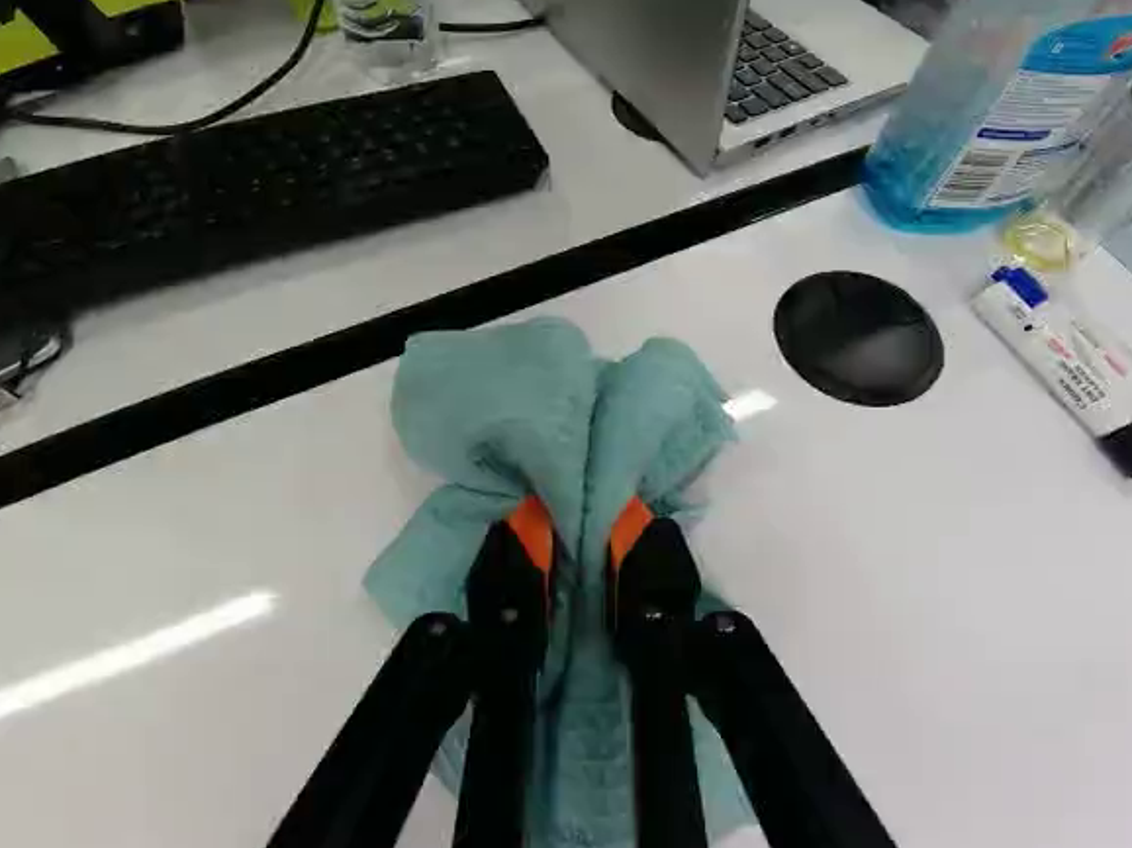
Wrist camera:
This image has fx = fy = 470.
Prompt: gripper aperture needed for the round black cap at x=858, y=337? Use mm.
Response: About 93 millimeters.

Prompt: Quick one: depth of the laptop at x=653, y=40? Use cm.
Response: About 27.4 centimeters.

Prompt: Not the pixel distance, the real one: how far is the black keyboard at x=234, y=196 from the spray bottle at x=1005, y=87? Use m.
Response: About 0.397 meters.

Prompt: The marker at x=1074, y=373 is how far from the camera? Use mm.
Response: About 230 millimeters.

